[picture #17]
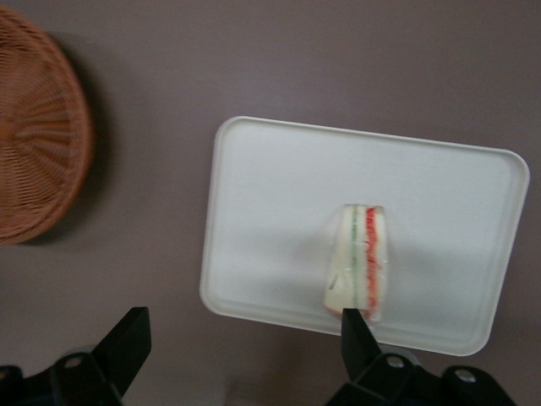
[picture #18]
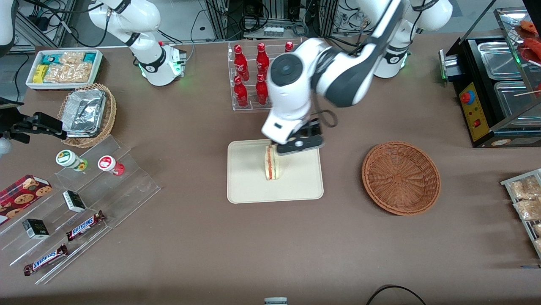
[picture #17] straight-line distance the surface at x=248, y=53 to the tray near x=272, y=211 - 202 mm
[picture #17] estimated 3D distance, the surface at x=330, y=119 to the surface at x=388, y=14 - 137 mm
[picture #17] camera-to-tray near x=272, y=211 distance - 430 mm
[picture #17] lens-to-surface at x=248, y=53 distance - 407 mm
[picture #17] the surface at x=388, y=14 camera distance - 383 mm
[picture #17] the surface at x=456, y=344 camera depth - 427 mm
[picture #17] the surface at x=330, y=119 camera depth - 407 mm
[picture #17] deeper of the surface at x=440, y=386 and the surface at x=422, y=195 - the surface at x=422, y=195
